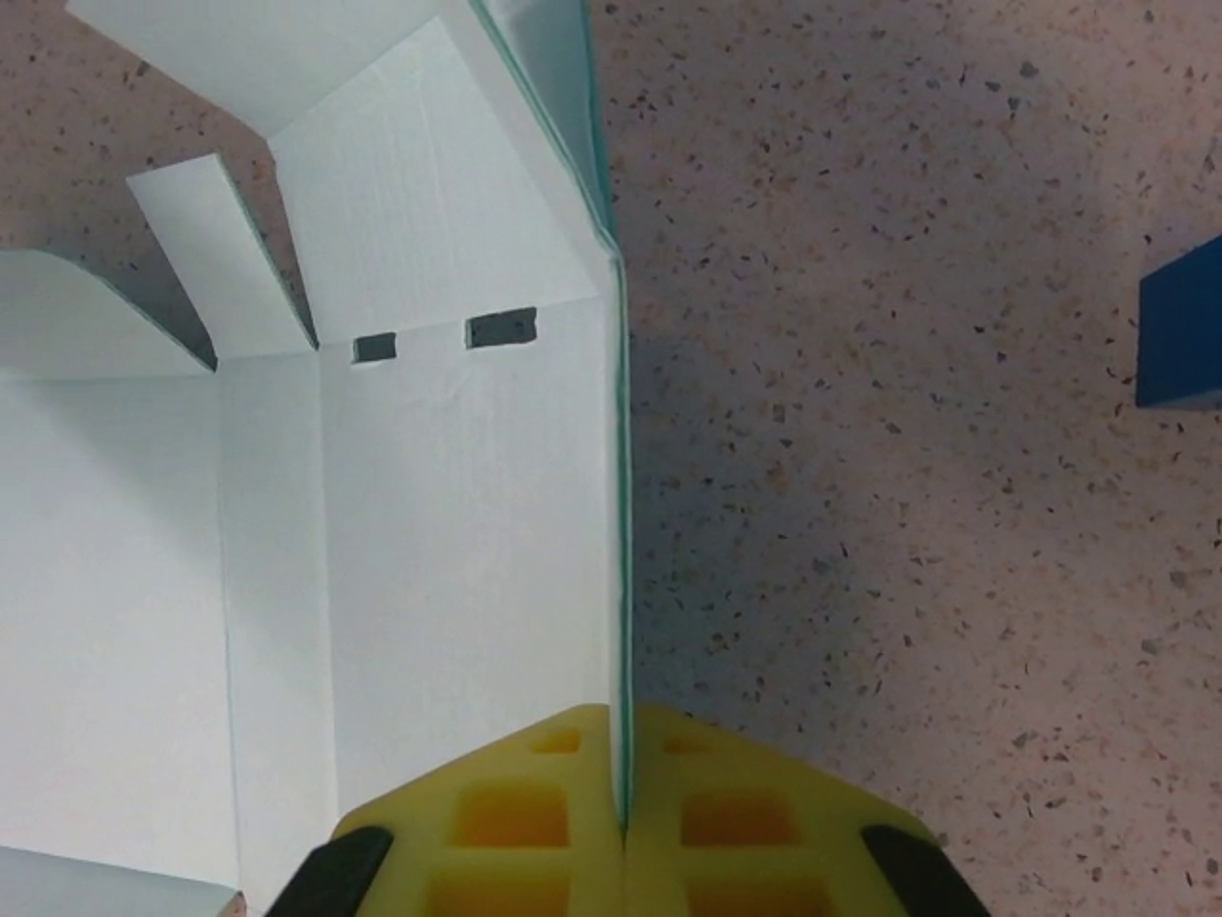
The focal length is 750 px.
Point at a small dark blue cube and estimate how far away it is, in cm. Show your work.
Pixel: (1184, 325)
Edge pixels: (1178, 258), (1178, 407)
Apparent size = 407 - 258 = 149 px
Physical size ~ 3.3 cm
Depth = focal length * physical size / apparent size = 750 * 3.3 / 149 = 16.6 cm
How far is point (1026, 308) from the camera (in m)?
0.18
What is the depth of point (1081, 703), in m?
0.18
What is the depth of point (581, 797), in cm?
7.0
